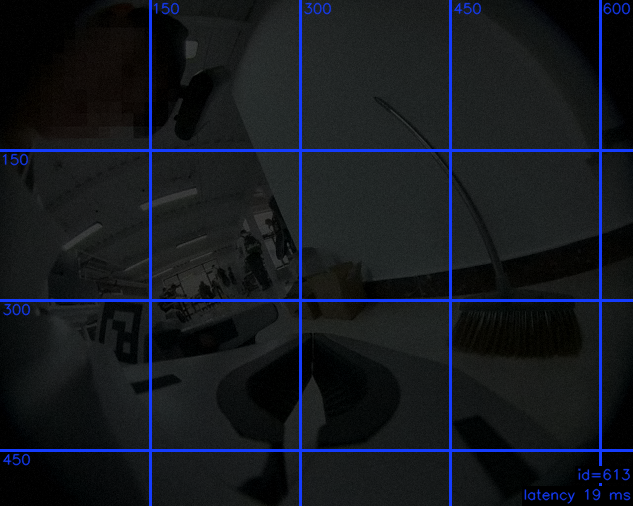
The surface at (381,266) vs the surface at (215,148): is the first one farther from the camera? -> No
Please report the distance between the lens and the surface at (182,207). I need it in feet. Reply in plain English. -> About 10.0 feet from the camera.
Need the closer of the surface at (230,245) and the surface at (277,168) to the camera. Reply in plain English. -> It looks like the surface at (277,168) is nearer.
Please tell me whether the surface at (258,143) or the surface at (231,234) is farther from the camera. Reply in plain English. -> My answer is the surface at (231,234).
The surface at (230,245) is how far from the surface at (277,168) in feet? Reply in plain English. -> Roughly 14.5 feet in a straight line.
